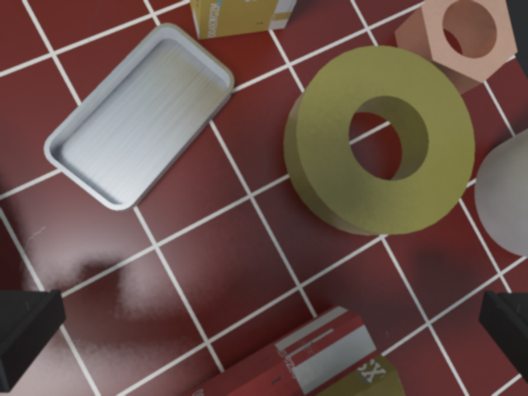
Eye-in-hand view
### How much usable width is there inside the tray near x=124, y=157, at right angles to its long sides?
3.2 cm

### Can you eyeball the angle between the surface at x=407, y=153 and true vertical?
0°

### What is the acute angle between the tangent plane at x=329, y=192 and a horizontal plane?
0°

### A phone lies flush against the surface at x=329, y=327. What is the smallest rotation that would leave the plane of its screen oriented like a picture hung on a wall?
1°

